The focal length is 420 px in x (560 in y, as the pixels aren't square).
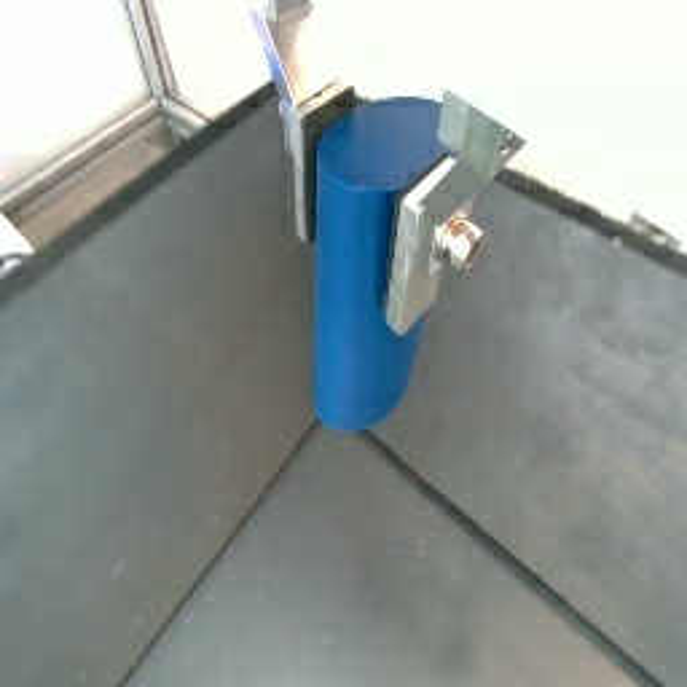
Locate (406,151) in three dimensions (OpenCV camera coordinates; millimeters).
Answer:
(22, -46, 132)

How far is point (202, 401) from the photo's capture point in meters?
0.35

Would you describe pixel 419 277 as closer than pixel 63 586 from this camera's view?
Yes

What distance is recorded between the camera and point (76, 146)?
70.1 centimetres

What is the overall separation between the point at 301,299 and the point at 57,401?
20.7cm

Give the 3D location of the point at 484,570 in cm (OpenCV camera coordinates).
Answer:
(12.4, 14.0, 34.7)

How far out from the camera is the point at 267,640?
0.33 m

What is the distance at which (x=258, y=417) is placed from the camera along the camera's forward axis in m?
0.38

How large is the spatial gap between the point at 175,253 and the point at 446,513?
0.28 metres

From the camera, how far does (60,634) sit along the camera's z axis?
0.951ft

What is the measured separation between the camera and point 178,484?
0.34 meters

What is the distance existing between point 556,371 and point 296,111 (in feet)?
0.92

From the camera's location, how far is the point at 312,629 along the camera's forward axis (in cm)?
33.1

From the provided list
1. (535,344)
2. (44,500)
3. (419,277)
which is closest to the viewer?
(419,277)

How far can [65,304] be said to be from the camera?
296mm

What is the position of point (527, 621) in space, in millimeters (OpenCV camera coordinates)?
(151, 163, 328)

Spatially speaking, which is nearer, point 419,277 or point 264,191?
point 419,277

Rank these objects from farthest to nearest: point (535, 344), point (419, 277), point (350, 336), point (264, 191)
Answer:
point (264, 191) → point (535, 344) → point (350, 336) → point (419, 277)

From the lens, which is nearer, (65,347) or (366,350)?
(366,350)

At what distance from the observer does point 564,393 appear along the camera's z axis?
325mm

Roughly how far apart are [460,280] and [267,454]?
0.21 m

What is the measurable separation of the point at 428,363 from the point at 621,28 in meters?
0.24

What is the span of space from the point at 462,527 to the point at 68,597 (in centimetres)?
30.8
